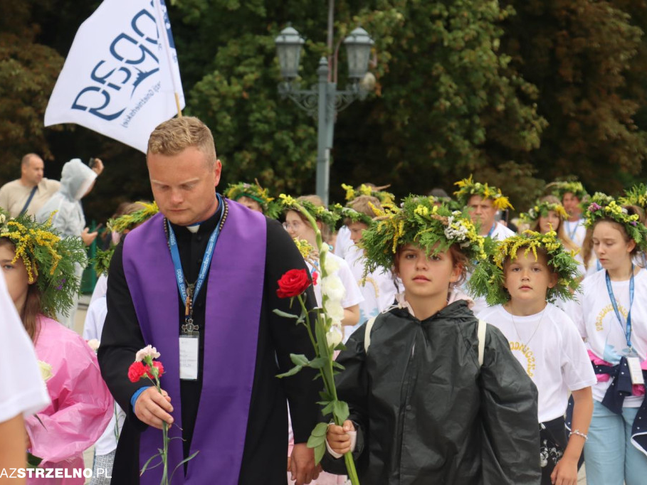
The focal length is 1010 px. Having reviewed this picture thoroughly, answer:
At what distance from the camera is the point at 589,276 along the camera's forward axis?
21.9ft

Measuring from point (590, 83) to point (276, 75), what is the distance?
8922 millimetres

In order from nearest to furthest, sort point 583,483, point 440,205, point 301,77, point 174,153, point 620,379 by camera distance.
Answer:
point 174,153 < point 440,205 < point 620,379 < point 583,483 < point 301,77

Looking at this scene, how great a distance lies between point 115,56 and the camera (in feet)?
26.3

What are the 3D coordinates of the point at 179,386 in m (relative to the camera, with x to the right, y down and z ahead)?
(-0.54, 0.54, 3.81)

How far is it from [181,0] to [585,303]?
1851 cm

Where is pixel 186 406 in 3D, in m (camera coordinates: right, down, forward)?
(-0.52, 0.62, 3.84)

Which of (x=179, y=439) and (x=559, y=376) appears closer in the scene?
(x=179, y=439)

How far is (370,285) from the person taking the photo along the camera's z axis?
347 inches

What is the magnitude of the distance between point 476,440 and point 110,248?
152 inches

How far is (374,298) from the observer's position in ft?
29.0

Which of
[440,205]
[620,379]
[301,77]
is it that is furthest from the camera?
[301,77]

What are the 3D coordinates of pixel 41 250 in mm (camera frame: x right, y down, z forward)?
(-1317, 38, 4727)

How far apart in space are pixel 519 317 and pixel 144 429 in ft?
8.35

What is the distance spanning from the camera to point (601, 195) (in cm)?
786

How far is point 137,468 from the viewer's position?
389 centimetres

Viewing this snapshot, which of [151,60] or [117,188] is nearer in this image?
[151,60]

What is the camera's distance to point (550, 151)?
2722cm

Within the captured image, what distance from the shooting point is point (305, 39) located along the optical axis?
78.0ft

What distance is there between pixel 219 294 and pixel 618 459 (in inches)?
133

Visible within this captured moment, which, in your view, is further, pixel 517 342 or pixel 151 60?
pixel 151 60

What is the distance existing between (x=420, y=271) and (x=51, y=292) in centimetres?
175

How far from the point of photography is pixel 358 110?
26.3m
